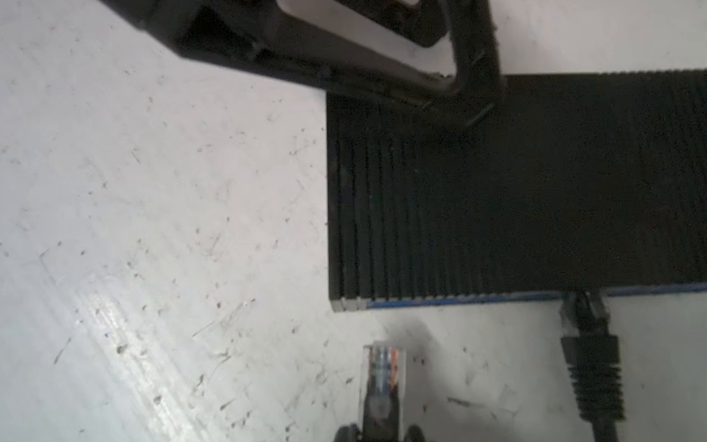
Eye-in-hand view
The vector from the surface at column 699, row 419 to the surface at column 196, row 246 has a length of 6.8 inches.
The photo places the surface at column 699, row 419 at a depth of 4.4 inches.
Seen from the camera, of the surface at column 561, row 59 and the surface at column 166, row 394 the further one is the surface at column 561, row 59.
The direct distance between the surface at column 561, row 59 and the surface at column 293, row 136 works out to 4.4 inches.
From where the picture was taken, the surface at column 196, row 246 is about 5.2 inches away.
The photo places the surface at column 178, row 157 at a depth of 5.6 inches.
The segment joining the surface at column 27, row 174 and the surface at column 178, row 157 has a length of 2.0 inches.
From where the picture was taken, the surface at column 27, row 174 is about 5.6 inches away.
